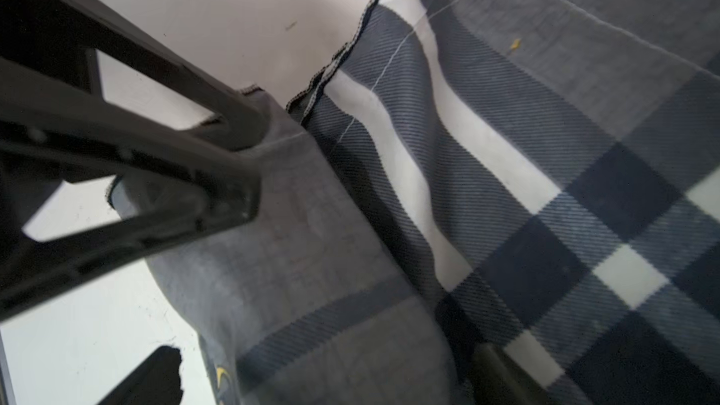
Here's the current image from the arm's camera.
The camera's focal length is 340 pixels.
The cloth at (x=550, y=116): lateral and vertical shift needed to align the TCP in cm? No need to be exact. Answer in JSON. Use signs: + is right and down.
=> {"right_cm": 8, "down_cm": -5}
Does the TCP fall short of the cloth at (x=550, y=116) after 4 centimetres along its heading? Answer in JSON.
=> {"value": true}
